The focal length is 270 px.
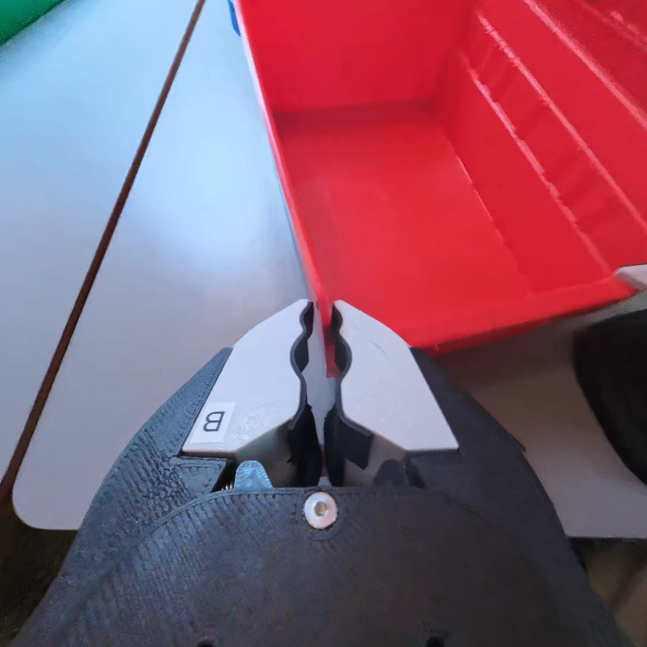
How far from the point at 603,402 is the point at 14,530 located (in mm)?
1100

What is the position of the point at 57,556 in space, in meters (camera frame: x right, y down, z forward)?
(-0.198, 0.174, 0.202)

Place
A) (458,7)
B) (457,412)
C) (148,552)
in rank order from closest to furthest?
(148,552), (457,412), (458,7)

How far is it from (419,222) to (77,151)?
12.13 inches

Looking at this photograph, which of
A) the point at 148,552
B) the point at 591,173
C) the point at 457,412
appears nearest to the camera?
the point at 148,552

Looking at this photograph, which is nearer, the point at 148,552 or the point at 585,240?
the point at 148,552

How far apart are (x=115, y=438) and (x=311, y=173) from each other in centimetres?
25.2

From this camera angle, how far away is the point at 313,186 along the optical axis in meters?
0.245

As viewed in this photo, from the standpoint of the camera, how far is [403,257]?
22.6 centimetres

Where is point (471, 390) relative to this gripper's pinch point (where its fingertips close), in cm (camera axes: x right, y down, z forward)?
(10.7, 5.8, 5.2)

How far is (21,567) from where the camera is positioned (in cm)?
23.4

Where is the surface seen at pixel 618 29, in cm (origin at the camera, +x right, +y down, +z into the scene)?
(21.9, -21.8, 20.1)

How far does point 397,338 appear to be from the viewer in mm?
99

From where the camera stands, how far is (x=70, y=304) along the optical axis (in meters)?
0.190

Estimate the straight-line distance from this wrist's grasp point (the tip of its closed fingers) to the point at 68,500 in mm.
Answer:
179

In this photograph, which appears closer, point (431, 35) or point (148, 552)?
point (148, 552)

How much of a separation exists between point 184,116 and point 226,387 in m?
0.310

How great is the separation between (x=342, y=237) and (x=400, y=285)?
6.3cm

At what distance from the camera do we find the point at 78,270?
20.0cm

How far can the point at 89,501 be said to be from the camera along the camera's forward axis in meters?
0.153

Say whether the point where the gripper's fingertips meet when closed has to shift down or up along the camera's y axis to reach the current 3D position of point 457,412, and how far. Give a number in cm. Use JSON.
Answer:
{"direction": "down", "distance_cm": 3.3}

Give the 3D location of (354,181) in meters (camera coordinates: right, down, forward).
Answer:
(0.028, -0.131, 0.250)

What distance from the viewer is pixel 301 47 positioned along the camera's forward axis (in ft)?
0.746

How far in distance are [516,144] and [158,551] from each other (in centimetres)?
30.1

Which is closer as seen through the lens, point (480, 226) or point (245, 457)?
point (245, 457)

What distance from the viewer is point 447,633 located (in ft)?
0.121

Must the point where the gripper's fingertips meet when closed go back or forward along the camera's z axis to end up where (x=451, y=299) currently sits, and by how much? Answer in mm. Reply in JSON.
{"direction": "forward", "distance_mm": 72}
